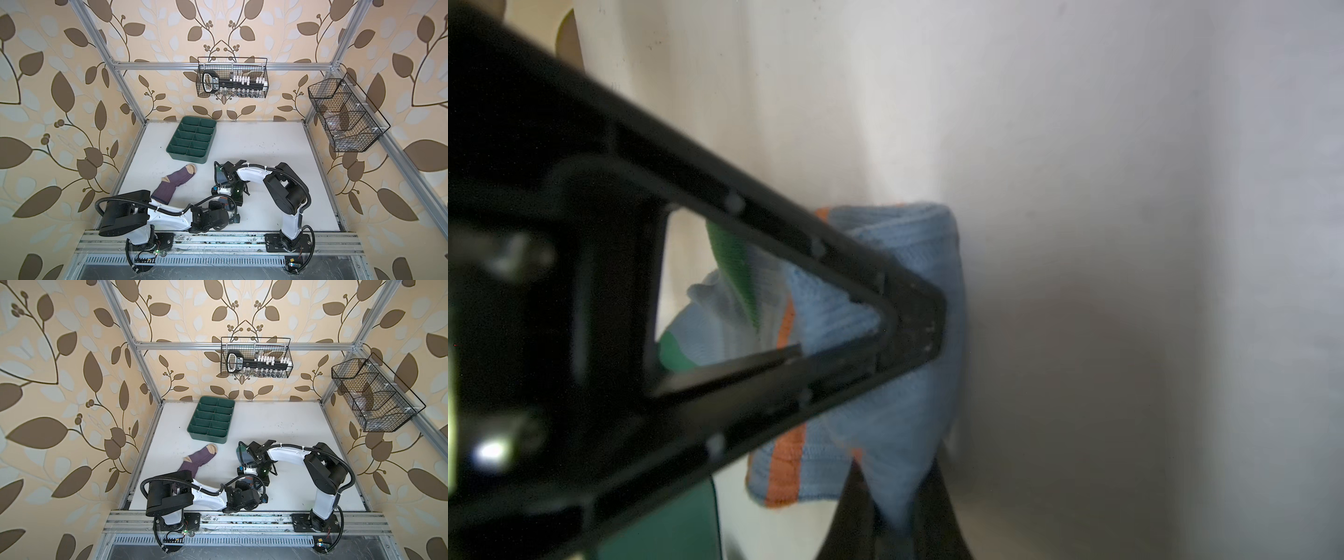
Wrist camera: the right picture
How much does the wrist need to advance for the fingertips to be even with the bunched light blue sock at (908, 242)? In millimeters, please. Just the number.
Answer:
6
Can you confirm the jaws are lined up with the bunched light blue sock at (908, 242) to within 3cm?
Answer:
no
